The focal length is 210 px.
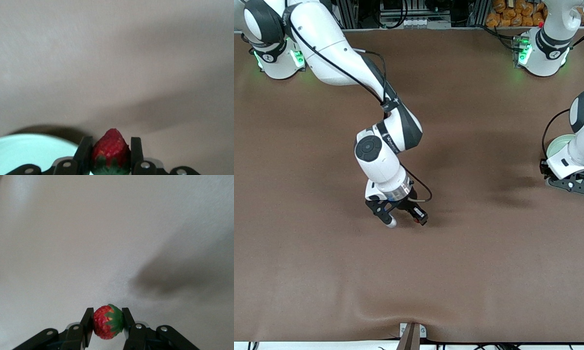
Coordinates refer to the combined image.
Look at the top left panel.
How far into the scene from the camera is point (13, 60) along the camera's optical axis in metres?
0.226

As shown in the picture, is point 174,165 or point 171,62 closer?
point 171,62

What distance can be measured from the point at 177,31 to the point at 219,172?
0.170 metres

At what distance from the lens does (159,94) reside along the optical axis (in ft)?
0.738

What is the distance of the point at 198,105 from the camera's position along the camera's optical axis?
0.739 feet

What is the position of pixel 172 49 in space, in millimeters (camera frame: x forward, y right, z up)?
(213, 57, 39)

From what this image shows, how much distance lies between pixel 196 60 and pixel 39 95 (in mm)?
174

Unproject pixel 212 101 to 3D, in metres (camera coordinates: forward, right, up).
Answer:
(0.223, 0.103, -0.016)

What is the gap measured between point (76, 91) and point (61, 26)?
0.071m

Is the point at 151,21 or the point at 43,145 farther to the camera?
the point at 43,145

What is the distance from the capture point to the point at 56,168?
11.7 cm

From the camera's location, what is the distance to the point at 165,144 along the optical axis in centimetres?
23.8

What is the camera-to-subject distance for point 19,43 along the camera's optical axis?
8.70 inches

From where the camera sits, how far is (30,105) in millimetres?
237

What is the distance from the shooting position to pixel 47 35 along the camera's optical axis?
8.55 inches

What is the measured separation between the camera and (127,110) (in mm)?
231

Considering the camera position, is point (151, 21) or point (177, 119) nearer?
point (151, 21)

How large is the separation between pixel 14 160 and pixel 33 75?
104 millimetres

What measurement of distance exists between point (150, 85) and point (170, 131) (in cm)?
5.8

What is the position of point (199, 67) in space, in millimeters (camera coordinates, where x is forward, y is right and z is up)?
(216, 87, 21)

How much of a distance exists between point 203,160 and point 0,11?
27.4cm
